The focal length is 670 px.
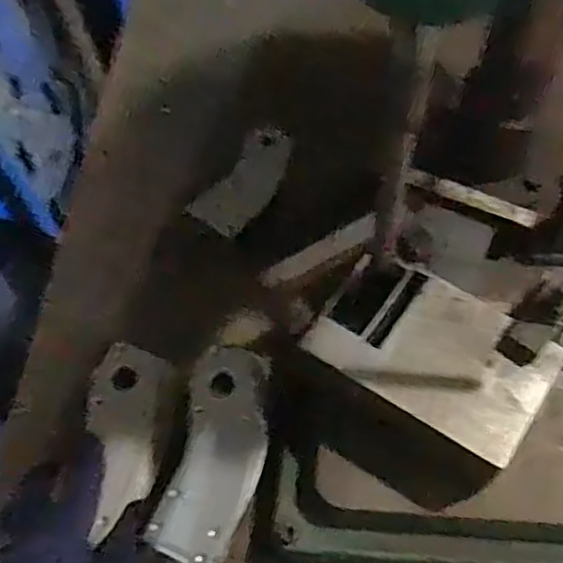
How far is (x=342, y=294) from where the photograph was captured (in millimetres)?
540

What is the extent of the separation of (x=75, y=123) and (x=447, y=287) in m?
0.662

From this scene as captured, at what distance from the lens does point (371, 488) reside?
21.06 inches

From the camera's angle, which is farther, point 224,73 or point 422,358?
point 224,73

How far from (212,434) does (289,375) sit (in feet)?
0.302

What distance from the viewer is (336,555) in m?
0.550

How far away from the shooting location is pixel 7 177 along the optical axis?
93.2 centimetres

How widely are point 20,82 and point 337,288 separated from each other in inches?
22.35

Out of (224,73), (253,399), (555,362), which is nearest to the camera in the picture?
(555,362)

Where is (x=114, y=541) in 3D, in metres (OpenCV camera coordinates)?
(-0.132, 0.208, 0.532)

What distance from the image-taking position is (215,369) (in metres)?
0.582

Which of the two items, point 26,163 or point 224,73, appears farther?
point 26,163

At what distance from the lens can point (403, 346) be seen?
1.704 feet

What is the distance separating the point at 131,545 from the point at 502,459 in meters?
0.303

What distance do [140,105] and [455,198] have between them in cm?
41.5

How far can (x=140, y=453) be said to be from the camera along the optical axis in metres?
0.580

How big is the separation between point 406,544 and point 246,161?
45.5 centimetres

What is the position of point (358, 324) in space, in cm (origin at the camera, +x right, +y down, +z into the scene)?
(6.2, 3.5, 53.0)

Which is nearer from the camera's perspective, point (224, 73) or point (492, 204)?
point (492, 204)

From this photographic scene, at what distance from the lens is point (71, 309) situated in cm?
75.4

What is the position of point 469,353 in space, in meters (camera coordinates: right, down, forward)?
(0.148, 0.057, 0.509)

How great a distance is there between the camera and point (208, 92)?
84.5 cm

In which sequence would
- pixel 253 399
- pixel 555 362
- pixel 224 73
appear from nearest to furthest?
pixel 555 362 < pixel 253 399 < pixel 224 73
